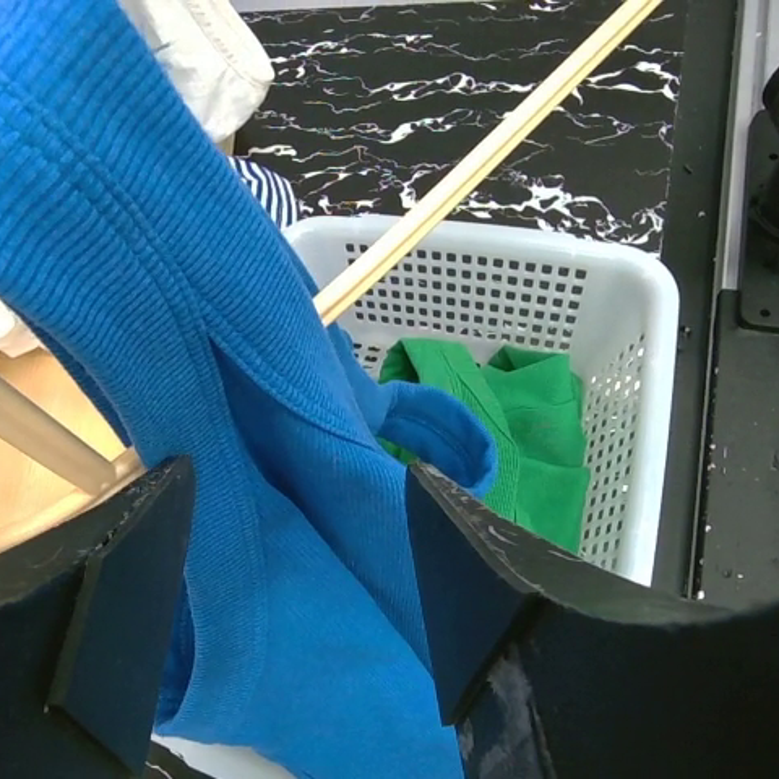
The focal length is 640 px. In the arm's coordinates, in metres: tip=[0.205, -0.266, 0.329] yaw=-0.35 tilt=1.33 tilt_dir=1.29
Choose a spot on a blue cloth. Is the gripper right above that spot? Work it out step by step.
Blue cloth: pixel (49, 163)
Spot straight below the gripper: (309, 491)
Offset right in the picture ≈ -0.012 m
Offset up in the picture ≈ 0.017 m
Picture right, in the arm's axes = (cos(yaw), sin(yaw)) = (cos(-0.35), sin(-0.35)) = (0.939, -0.343)
Picture up, in the arm's axes = (-sin(yaw), cos(yaw)) = (0.343, 0.939)
Move = offset right * picture right + offset up * picture up = -0.012 * (0.939, -0.343) + 0.017 * (0.343, 0.939) = (-0.005, 0.020) m
Target = tip + move = (0.205, -0.266) + (-0.005, 0.020) = (0.200, -0.246) m
Distance to move = sqrt((-0.005)^2 + 0.020^2) = 0.021 m
Lined up (within 0.02 m)? 0.021 >= 0.02, so no
